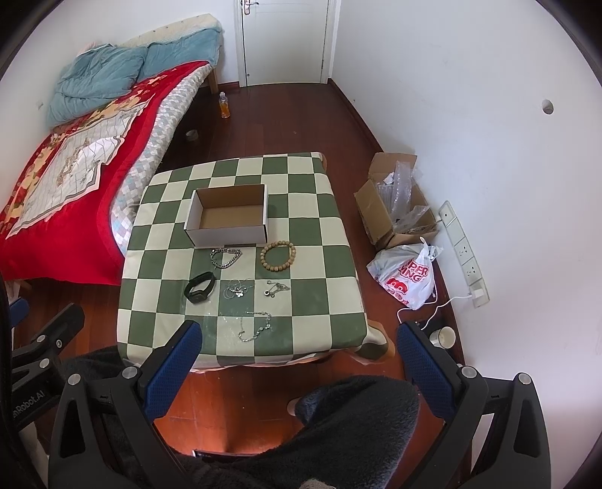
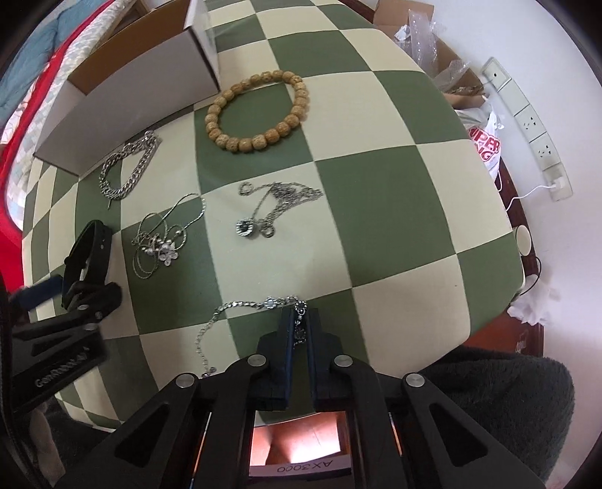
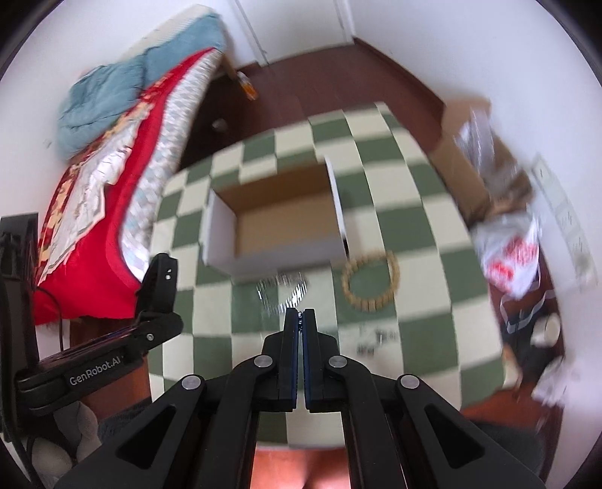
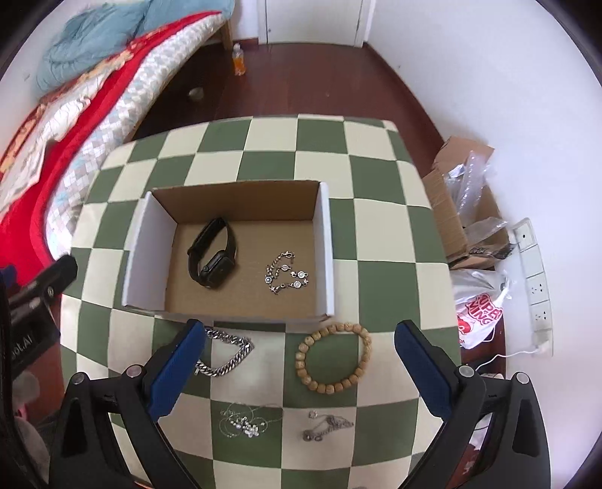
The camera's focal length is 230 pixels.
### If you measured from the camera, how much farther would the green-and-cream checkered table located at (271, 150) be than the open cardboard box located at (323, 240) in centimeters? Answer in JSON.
{"answer_cm": 11.5}

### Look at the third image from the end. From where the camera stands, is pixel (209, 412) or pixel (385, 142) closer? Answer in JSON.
{"answer": "pixel (209, 412)"}

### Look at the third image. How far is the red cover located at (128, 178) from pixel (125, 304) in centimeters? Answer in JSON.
{"answer_cm": 37.5}

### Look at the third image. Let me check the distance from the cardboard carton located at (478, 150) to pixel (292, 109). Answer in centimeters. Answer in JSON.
{"answer_cm": 99.6}

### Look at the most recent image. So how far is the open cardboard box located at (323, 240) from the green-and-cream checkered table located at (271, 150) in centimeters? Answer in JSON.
{"answer_cm": 18.6}

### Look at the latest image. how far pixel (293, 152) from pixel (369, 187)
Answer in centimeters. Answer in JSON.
{"answer_cm": 11.3}

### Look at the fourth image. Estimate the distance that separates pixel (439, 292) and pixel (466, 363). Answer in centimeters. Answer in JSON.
{"answer_cm": 60.5}

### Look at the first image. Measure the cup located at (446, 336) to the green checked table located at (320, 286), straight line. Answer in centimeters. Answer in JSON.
{"answer_cm": 64.0}

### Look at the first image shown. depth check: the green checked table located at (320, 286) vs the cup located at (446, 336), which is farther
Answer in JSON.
{"answer": "cup"}

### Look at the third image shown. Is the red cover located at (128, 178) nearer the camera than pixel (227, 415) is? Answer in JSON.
{"answer": false}

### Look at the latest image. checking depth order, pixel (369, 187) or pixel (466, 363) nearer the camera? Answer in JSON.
{"answer": "pixel (369, 187)"}

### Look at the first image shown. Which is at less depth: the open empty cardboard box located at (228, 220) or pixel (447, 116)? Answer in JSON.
{"answer": "open empty cardboard box located at (228, 220)"}

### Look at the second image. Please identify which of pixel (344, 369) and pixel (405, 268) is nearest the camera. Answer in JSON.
{"answer": "pixel (344, 369)"}

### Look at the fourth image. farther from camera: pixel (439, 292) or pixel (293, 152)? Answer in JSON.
{"answer": "pixel (293, 152)"}

